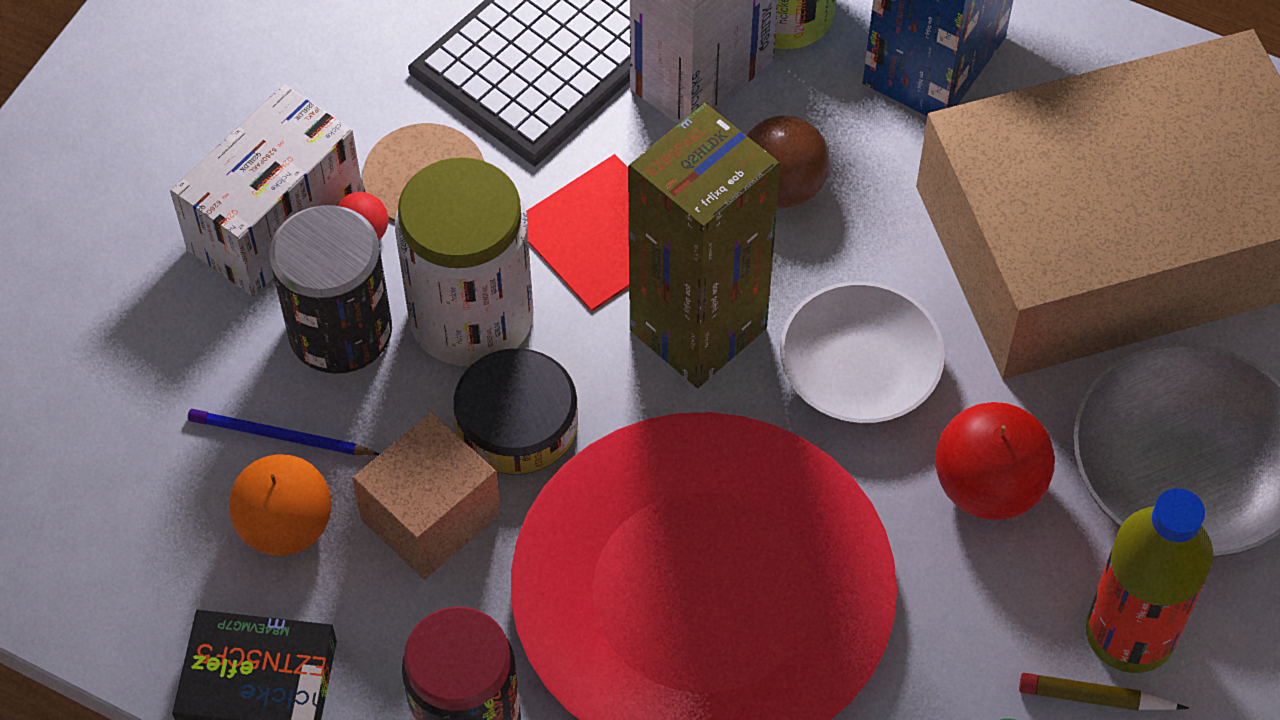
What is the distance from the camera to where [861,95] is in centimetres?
188.6

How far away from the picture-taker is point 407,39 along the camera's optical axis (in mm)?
1914

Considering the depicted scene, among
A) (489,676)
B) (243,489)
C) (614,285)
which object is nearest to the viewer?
(489,676)

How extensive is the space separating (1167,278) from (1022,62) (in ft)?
0.881

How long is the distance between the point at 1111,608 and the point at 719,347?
1.078ft

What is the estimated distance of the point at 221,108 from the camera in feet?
6.170

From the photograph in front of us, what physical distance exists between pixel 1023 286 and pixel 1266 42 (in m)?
1.295

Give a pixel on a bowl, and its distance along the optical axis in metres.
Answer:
[862, 352], 1.767 metres

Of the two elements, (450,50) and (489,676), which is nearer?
(489,676)

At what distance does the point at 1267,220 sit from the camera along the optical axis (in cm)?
171.7

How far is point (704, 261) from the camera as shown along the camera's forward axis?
5.303 ft

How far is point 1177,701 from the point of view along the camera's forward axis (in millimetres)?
1636

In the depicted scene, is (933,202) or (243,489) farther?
(933,202)

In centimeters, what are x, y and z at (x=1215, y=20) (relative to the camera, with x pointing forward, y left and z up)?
(287.6, -66.1, 39.0)

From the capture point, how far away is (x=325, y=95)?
1.887 metres

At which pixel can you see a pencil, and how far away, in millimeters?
(278, 433), 1729 millimeters

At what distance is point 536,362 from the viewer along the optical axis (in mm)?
1727

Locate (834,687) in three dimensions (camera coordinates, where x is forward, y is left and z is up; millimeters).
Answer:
(1625, -126, -213)

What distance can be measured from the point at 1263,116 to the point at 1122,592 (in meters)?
0.396
